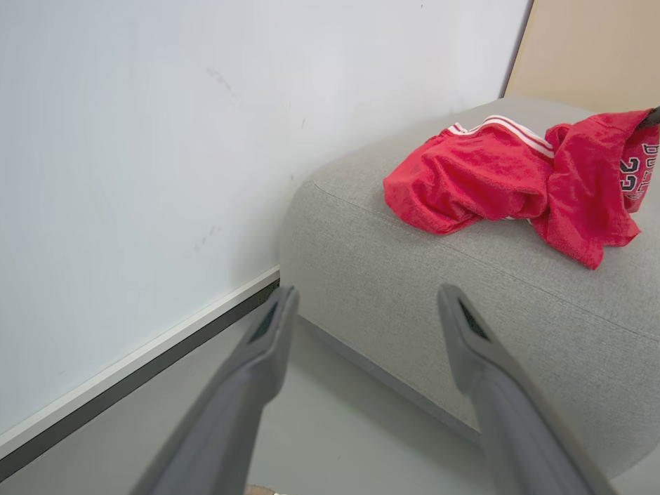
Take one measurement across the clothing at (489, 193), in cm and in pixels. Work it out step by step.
Actual span ≈ 28.7 cm
Opposite edges: (384, 197), (647, 188)
Span in pixels = √((647 − 384)² + (197 − 188)²) = 263 px
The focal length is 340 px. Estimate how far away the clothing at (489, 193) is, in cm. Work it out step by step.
Depth = focal length × actual span ÷ span in pixels = 340 × 28.7 ÷ 263 = 37.1 cm
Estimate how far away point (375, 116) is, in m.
0.792
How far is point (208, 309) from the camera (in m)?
0.611
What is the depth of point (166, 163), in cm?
44.1
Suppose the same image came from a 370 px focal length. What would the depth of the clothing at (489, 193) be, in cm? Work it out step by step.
Depth = focal length × actual span ÷ span in pixels = 370 × 28.7 ÷ 263 = 40.4 cm
